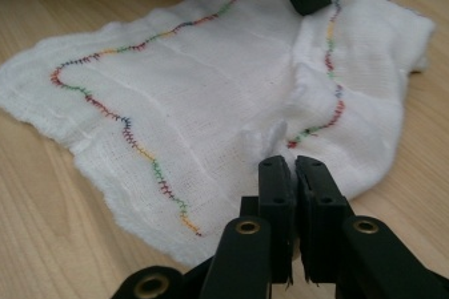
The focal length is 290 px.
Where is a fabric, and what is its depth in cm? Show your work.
Pixel: (213, 85)
Endpoints: (76, 164), (421, 68)
Span in the image = √((421 - 76)² + (164 - 68)²) = 358 px
Actual span ≈ 23.1 cm
Distance from the camera = focal length × actual span / span in the image = 290 × 23.1 / 358 = 18.7 cm
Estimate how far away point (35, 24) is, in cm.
19.7
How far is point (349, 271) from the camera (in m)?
0.068
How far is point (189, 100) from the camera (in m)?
0.170
